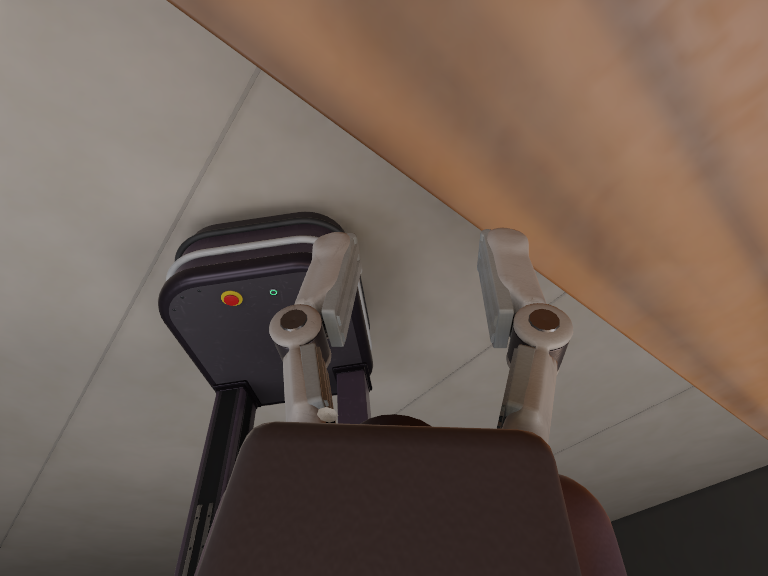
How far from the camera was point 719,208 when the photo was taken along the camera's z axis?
18.3 centimetres

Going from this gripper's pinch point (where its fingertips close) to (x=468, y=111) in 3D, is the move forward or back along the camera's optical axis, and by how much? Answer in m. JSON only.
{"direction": "forward", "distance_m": 0.021}

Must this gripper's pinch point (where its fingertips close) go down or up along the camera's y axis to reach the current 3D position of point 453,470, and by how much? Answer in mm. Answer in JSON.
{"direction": "down", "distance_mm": 22}

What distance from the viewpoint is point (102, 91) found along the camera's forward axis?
2.775ft

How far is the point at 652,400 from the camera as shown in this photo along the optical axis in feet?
6.845

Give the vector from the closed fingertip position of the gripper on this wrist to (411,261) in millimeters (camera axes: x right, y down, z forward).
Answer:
(77, -79, 1140)

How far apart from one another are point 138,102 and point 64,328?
2.819 ft

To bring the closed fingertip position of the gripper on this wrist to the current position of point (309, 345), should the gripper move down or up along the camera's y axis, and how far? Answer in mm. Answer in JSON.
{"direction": "down", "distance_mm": 19}

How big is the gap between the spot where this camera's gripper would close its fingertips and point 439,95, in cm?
6.4

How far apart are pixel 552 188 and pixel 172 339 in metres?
1.484

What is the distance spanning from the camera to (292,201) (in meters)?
1.071

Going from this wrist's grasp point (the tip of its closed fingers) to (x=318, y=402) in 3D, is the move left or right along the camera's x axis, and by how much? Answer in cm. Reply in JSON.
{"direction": "left", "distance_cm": 2.4}

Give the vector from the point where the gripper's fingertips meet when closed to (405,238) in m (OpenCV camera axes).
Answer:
(0.055, -0.144, 1.076)

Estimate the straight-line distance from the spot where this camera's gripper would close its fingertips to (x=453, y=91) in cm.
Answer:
6.5

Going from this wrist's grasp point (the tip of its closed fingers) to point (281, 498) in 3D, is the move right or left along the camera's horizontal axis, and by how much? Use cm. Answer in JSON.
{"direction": "left", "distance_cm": 1.9}

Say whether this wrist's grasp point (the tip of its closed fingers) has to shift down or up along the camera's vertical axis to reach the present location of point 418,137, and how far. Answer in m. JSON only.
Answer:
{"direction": "up", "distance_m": 0.050}

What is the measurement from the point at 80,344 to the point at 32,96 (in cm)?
84.6

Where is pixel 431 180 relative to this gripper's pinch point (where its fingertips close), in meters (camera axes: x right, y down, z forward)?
(0.009, -0.037, 0.038)

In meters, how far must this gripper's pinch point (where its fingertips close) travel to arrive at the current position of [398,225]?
1.056

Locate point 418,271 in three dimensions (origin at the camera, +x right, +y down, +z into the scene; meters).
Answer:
(0.113, -0.054, 1.292)
